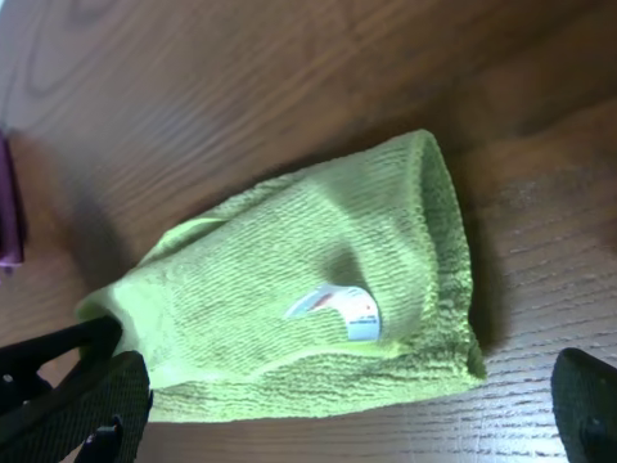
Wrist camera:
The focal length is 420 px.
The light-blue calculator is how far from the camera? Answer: not in the image
What's the camera depth reading for the spot at 107,327? Answer: roughly 11.6in
what depth is the white tag at Answer: roughly 5.9in
From where the camera stands, is the spot at 608,22 or the spot at 211,145 closer? Answer: the spot at 608,22
